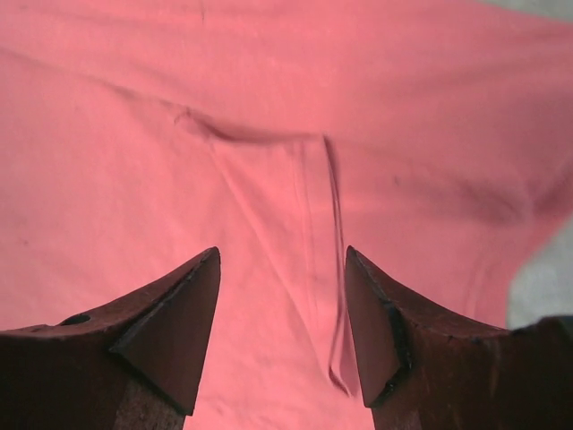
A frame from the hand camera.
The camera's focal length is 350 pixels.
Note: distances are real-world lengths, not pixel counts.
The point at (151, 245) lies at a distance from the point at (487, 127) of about 24.5 centimetres.
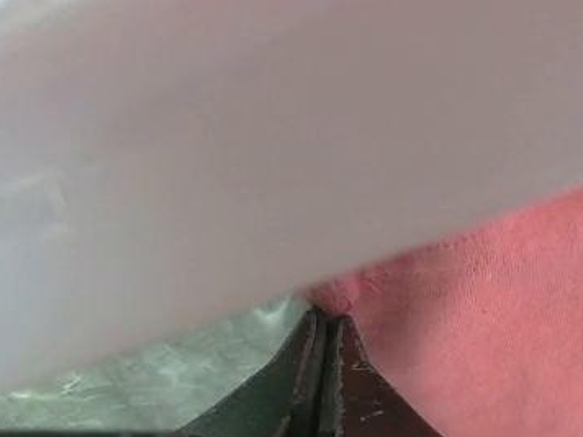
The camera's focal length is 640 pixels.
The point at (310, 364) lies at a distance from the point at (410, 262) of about 4.6 centimetres.
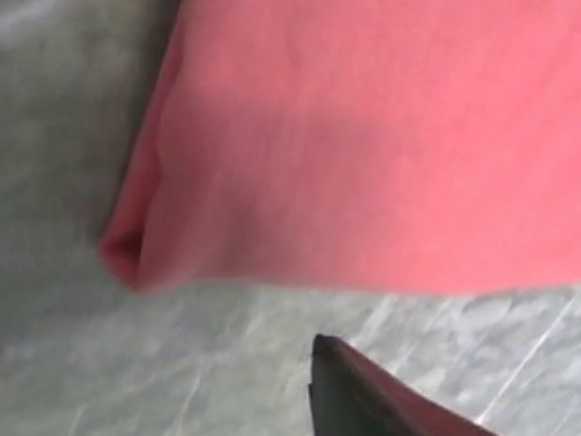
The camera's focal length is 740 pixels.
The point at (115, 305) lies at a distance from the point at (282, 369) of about 6.6 centimetres.
